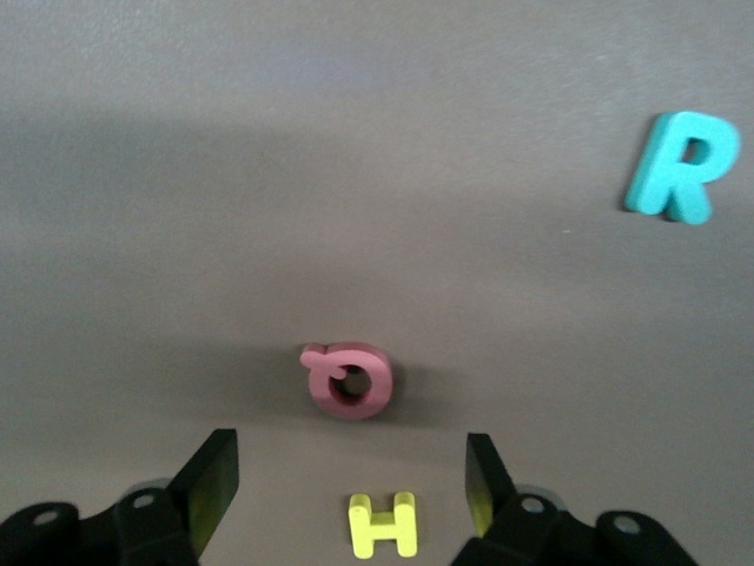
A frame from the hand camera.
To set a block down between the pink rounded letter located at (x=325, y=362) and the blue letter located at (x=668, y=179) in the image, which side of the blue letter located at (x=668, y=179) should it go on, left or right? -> left
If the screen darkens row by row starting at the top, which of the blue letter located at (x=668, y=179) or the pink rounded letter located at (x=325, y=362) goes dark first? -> the blue letter
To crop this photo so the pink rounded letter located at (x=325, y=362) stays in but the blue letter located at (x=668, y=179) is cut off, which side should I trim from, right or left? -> right
